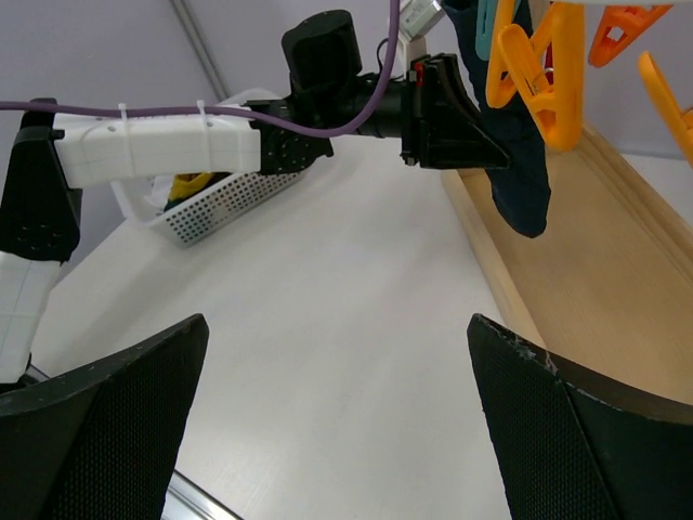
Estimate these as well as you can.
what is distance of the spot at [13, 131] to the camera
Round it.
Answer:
29 inches
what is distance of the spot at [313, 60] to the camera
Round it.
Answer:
15 inches
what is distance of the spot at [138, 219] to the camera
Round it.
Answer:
27 inches
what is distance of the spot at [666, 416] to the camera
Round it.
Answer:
3 inches
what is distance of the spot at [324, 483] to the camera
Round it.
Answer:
18 inches
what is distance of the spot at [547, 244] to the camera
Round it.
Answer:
23 inches
